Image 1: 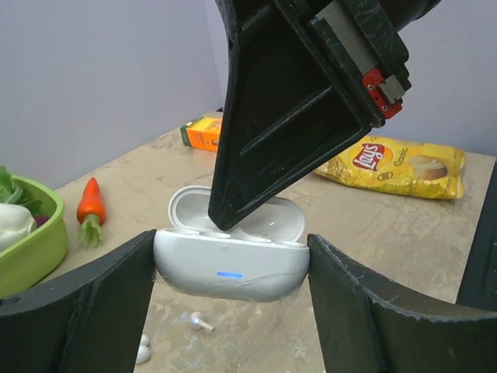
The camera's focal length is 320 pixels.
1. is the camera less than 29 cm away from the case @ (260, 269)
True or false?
true
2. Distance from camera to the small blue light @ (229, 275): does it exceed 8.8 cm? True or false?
true
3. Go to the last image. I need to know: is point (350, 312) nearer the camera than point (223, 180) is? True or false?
true
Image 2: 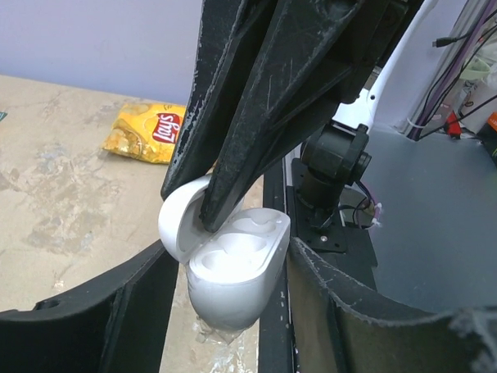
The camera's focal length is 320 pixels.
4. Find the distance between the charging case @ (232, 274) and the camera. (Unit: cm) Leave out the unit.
9.3
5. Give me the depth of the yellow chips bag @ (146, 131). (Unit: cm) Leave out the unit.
55.3
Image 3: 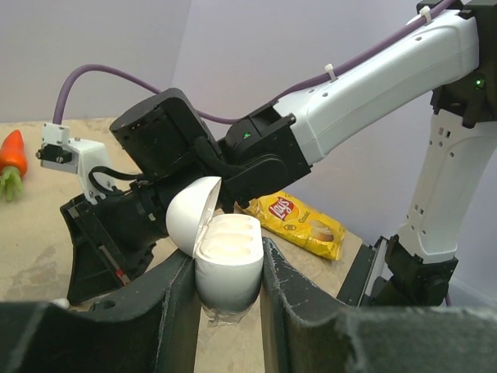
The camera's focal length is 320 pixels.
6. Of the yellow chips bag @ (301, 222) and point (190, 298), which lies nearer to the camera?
point (190, 298)
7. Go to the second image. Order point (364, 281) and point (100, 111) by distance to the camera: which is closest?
point (364, 281)
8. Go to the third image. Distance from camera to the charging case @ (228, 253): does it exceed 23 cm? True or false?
false
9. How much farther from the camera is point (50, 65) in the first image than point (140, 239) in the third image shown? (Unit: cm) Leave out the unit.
29.6
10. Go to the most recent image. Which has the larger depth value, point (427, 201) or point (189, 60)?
point (189, 60)
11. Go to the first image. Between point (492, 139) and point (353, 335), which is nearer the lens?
point (353, 335)
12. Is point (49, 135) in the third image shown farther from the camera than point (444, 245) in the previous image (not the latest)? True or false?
false
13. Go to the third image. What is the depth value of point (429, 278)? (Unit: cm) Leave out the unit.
42.7
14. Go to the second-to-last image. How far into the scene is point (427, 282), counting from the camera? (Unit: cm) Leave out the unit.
43.2
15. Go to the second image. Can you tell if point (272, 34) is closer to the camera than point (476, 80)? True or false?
true
